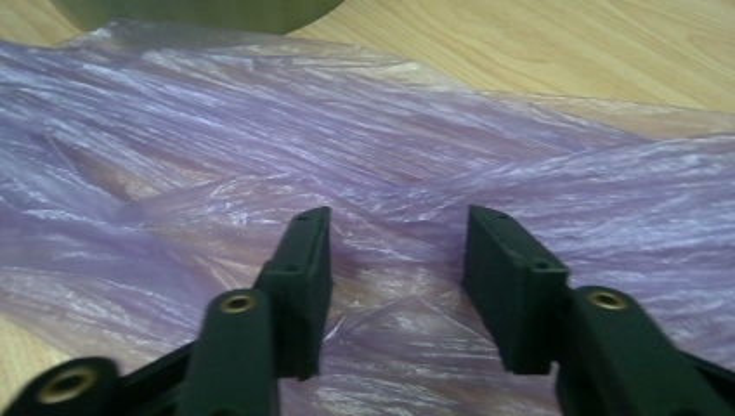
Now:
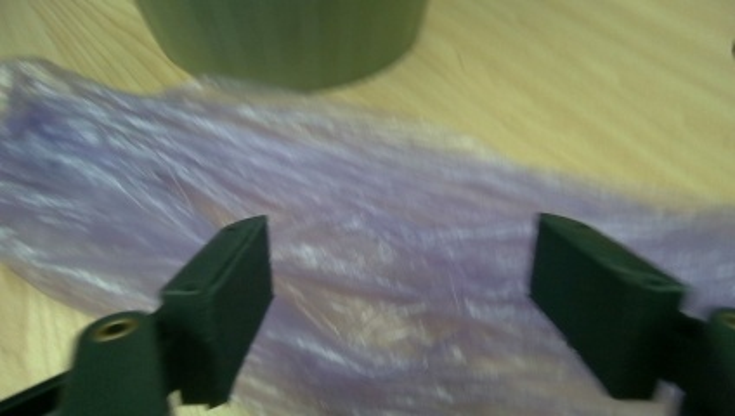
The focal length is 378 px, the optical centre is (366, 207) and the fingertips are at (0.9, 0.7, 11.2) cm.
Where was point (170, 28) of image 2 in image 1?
out of view
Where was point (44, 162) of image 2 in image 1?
out of view
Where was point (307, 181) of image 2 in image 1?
[233, 132]
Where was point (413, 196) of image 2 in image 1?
[358, 140]
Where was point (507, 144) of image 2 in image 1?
[468, 75]
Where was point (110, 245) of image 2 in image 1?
out of view
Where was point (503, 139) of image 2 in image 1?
[464, 69]
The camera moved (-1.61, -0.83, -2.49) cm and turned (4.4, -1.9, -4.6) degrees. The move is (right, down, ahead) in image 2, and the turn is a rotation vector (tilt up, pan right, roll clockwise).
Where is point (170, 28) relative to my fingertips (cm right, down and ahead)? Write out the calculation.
In image 1: out of view, so can't triangulate
Depth by eye ≈ 17.6 cm
Right of the camera = (x - centre x) * depth / focal length = (170 - 366) * 17.6 / 378 = -9.1 cm
Down from the camera = (y - centre y) * depth / focal length = (28 - 207) * 17.6 / 378 = -8.3 cm
Offset = (right, down, depth) - fingertips = (-9.1, -8.3, 17.6) - (0.9, 0.7, 11.2) = (-10.0, -9.0, 6.4) cm
Between the fingers? no
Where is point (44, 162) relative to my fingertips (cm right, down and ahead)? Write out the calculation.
In image 1: out of view, so can't triangulate
Depth by eye ≈ 16.1 cm
Right of the camera ≈ -13.9 cm
Down from the camera ≈ -2.0 cm
Offset = (right, down, depth) - fingertips = (-13.9, -2.0, 16.1) - (0.9, 0.7, 11.2) = (-14.8, -2.7, 4.9) cm
Between the fingers? no
